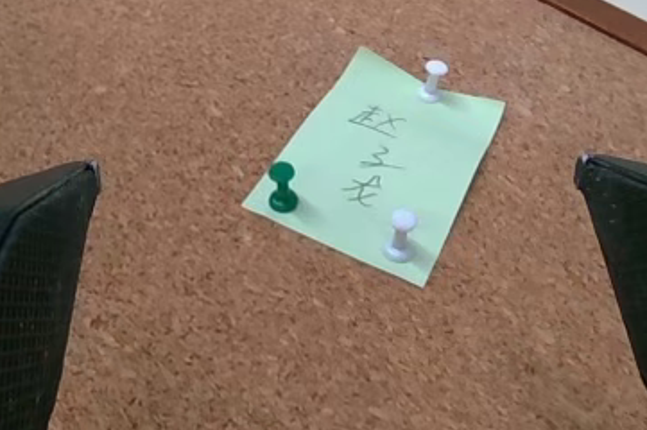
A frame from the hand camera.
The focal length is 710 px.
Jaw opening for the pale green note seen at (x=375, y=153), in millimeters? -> It measures about 50 mm.
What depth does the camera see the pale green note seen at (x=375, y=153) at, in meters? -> It's roughly 0.200 m from the lens.
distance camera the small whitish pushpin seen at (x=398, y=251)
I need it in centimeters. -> That's 17.6 cm.
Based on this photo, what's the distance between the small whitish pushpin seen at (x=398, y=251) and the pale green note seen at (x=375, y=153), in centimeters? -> Best guess: 3.4 cm.
